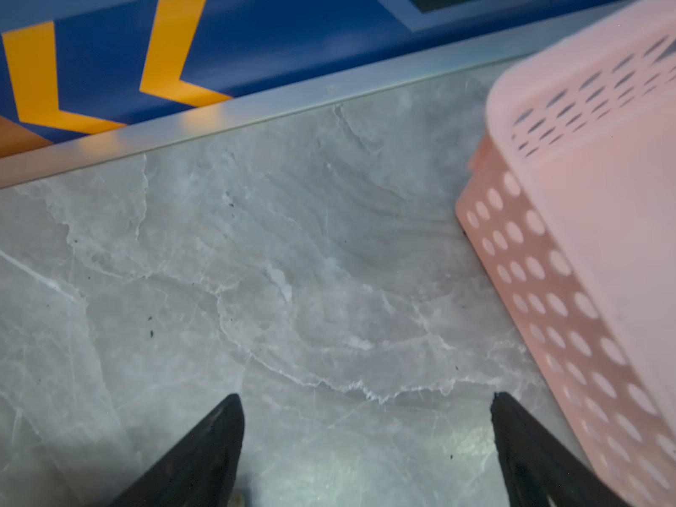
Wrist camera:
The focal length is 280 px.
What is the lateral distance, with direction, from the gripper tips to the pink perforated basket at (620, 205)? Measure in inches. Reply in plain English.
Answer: The off-center distance of the pink perforated basket at (620, 205) from the gripper centerline is 5.8in right.
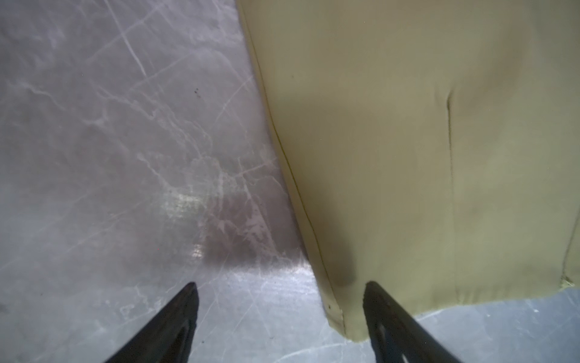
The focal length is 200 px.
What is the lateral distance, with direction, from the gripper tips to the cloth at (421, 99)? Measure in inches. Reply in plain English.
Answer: The off-center distance of the cloth at (421, 99) from the gripper centerline is 2.9in right.
